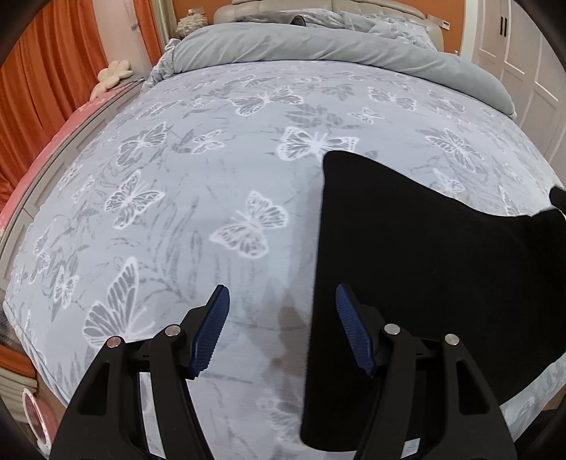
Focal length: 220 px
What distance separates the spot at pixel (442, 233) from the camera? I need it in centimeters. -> 17 centimeters
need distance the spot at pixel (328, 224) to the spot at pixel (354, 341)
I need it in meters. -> 0.12 meters
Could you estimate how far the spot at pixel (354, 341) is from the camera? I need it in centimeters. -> 8 centimeters
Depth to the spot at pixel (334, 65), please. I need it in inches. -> 23 inches
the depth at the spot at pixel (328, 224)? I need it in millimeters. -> 186 millimeters
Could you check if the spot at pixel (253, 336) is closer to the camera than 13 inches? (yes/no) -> yes
